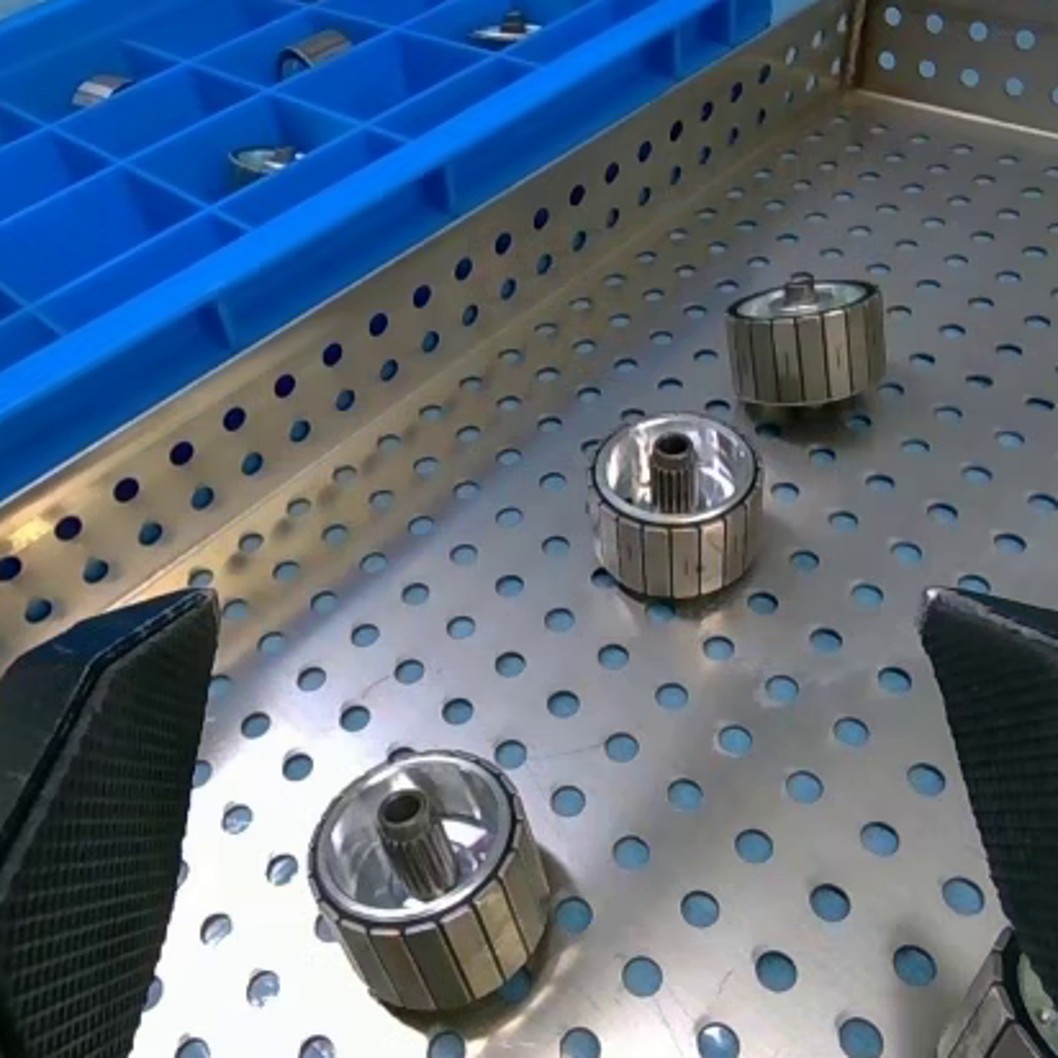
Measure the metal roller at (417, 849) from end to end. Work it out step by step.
Actual span: about 3.8 cm
Endpoints: (376, 767), (488, 992)
Span in pixels = sqrt((488 - 376)^2 + (992 - 767)^2) = 251 px
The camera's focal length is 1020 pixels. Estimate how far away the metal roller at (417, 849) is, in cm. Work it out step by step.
Depth = focal length * actual span / span in pixels = 1020 * 3.8 / 251 = 15.4 cm
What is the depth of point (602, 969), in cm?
16.3
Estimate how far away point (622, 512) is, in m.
0.20
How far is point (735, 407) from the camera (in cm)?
25.0
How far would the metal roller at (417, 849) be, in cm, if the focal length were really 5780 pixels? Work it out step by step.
Depth = focal length * actual span / span in pixels = 5780 * 3.8 / 251 = 87.5 cm
